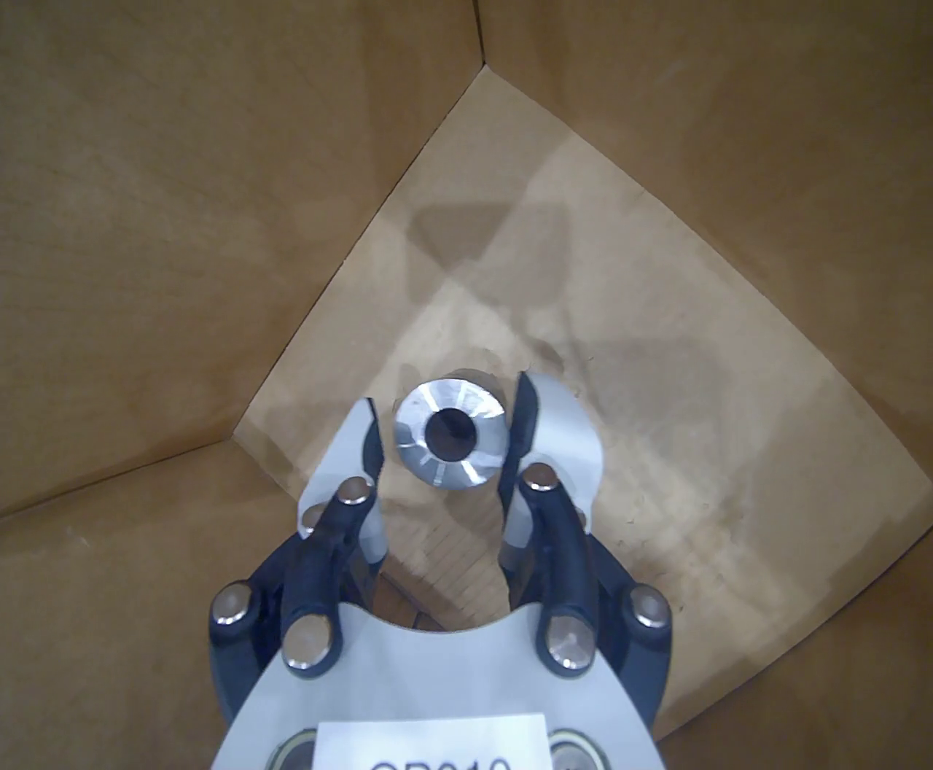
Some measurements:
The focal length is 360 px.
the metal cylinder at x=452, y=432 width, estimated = 4 centimeters.
